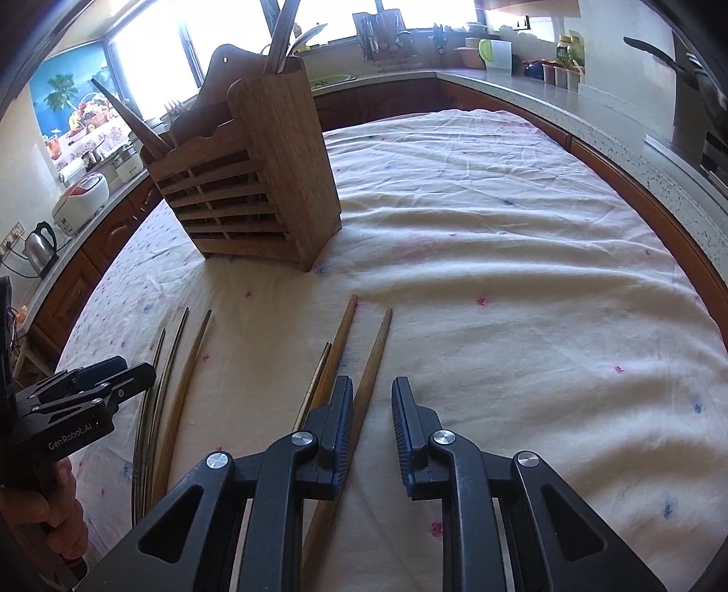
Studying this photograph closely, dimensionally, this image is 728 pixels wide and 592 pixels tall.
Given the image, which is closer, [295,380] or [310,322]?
[295,380]

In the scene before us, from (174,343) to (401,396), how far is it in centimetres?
17.3

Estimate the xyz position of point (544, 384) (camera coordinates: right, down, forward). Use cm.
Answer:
(8.1, 3.3, 10.9)

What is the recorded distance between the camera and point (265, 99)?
0.11 metres

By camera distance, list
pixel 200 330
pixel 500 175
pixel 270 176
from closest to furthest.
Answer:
pixel 270 176
pixel 200 330
pixel 500 175

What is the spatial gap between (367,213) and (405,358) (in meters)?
0.14

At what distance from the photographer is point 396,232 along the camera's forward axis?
0.20 meters

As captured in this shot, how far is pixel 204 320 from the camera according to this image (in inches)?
6.95

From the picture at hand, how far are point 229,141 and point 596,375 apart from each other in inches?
9.03

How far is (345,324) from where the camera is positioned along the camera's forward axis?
156 mm

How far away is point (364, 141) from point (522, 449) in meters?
0.41

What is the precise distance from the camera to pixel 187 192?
0.17 meters

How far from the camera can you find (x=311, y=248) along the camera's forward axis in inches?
7.49

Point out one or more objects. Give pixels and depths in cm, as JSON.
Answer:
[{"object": "thinner dark stick", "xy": [318, 373], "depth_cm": 13.9}, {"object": "slatted wooden utensil holder", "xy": [255, 191], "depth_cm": 14.7}]

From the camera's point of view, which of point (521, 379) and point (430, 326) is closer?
point (521, 379)

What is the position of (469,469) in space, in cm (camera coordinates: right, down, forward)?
(2.6, 4.1, 6.1)

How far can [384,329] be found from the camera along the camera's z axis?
149 millimetres

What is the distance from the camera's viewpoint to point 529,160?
24.7 centimetres
